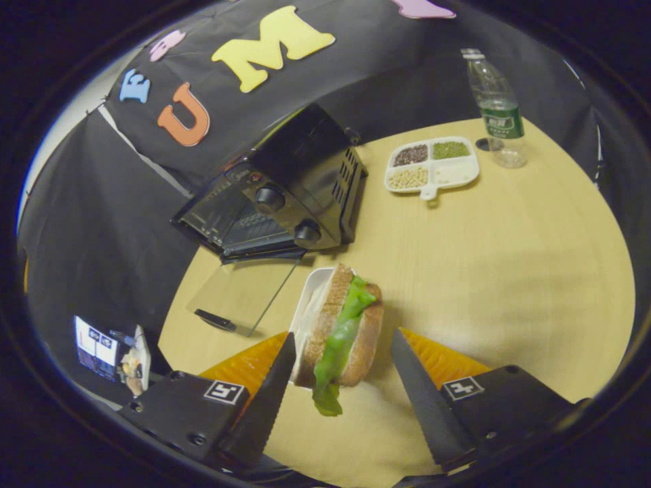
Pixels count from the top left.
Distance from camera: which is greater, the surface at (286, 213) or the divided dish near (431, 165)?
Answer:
I'd go with the divided dish near (431, 165).
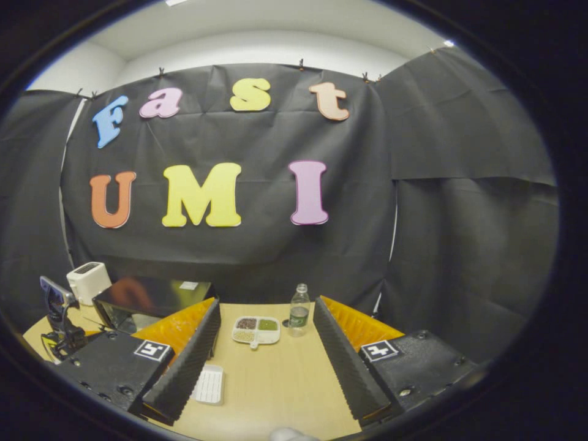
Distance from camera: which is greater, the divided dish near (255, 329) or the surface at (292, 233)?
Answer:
I'd go with the surface at (292, 233).
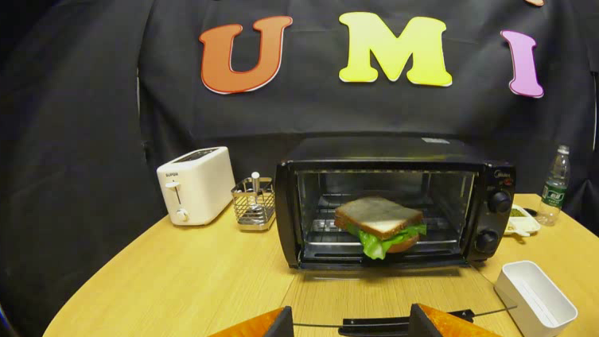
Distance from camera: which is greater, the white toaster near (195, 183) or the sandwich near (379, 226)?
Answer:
I'd go with the white toaster.
